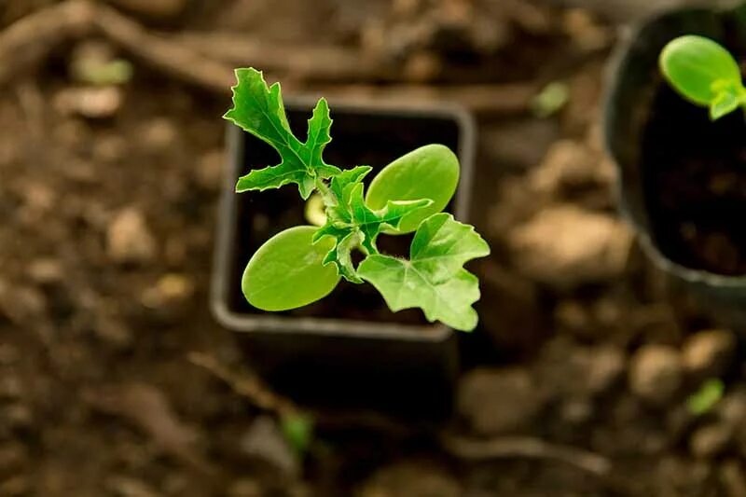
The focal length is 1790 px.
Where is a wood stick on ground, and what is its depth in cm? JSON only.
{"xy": [442, 94], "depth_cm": 62.7}
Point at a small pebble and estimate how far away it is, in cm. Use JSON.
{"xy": [656, 373], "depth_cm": 59.1}
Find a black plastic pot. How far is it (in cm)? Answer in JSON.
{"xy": [349, 315], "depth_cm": 56.5}
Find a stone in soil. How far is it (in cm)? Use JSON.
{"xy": [571, 246], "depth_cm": 60.4}
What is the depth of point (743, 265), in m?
0.557
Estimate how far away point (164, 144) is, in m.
0.623
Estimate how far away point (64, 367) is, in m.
0.607
